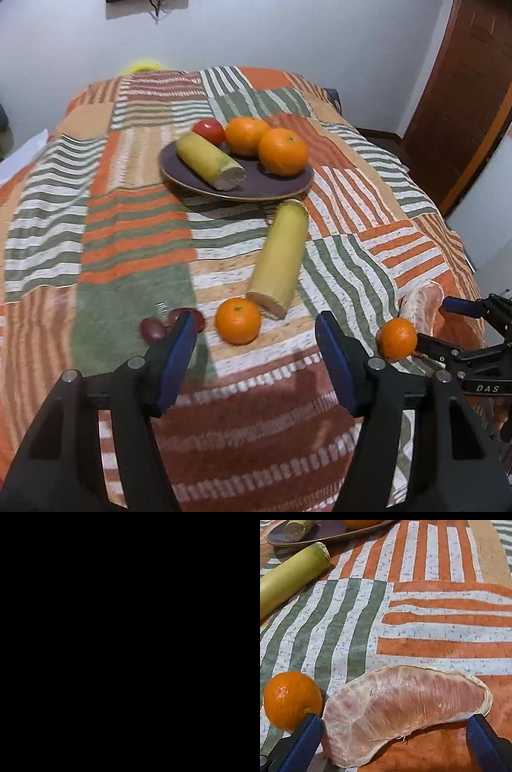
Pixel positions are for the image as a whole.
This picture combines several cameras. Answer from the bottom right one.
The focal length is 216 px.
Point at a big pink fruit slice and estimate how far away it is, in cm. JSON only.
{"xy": [404, 710], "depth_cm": 11.4}
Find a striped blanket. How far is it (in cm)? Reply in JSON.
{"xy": [456, 613], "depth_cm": 15.9}
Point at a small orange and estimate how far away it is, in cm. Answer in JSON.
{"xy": [292, 700], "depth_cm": 10.8}
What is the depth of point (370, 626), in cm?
16.0
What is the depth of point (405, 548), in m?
0.209
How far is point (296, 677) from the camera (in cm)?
11.6
